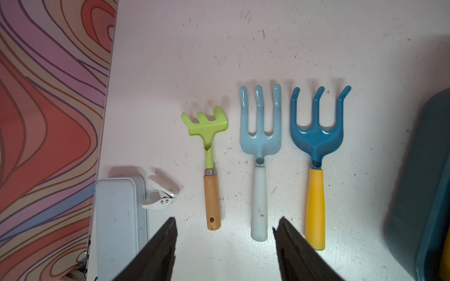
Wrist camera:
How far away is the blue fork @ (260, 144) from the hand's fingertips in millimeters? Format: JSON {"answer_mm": 167}
